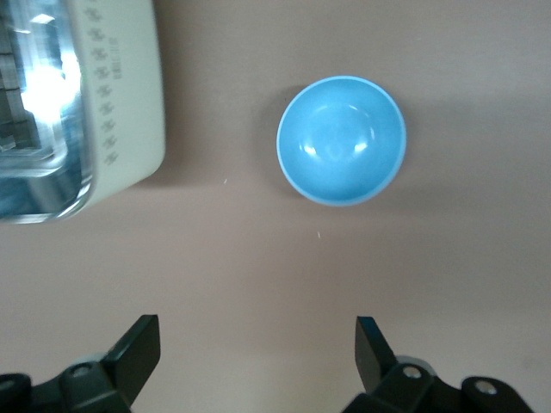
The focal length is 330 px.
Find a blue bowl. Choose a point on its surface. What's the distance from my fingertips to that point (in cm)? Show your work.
Where the fingertips would meet: at (257, 336), depth ≈ 16.4 cm
Blue bowl: at (341, 132), depth ≈ 38.5 cm
Ahead = object depth - fingertip depth = 38.5 - 16.4 = 22.1 cm
Right of the fingertips ≈ 8.3 cm
Down from the fingertips ≈ -15.2 cm
Straight-line distance = √(ahead² + right² + down²) = √(22.1² + 8.3² + (-15.2)²) = 28.1 cm
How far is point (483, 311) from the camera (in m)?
0.47
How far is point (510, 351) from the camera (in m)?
0.48
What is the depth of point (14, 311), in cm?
49.5
